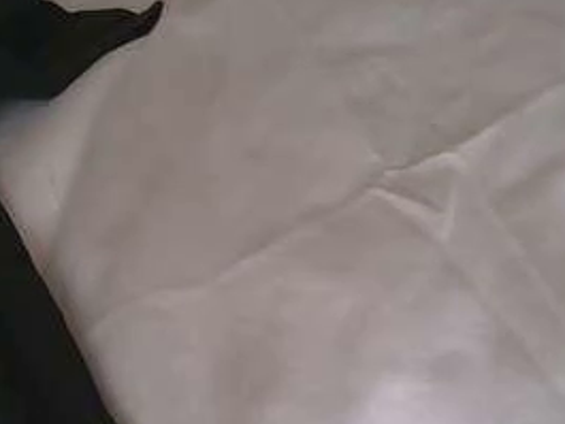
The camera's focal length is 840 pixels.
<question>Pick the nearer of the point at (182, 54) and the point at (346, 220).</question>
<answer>the point at (346, 220)</answer>
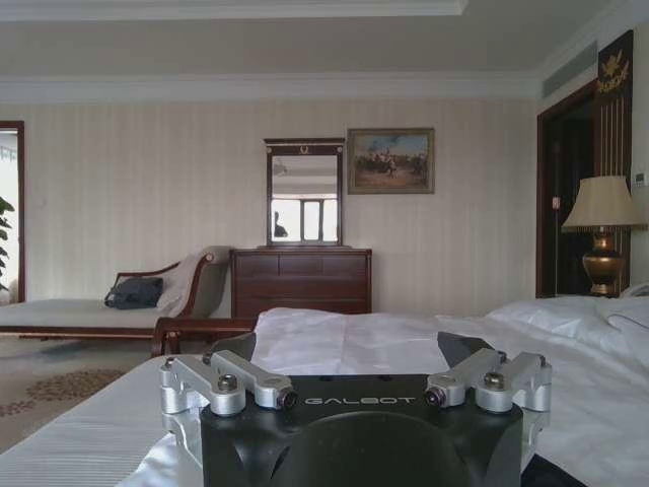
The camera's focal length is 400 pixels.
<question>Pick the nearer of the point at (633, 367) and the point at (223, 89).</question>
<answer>the point at (633, 367)</answer>
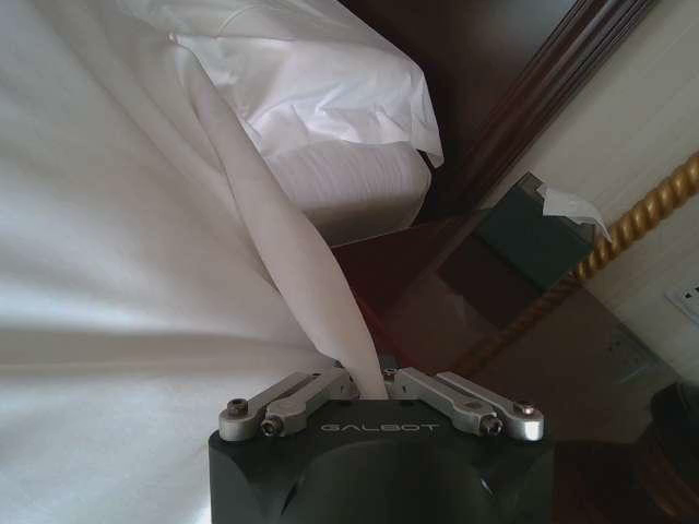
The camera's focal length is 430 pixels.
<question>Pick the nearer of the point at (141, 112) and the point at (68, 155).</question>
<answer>the point at (68, 155)</answer>
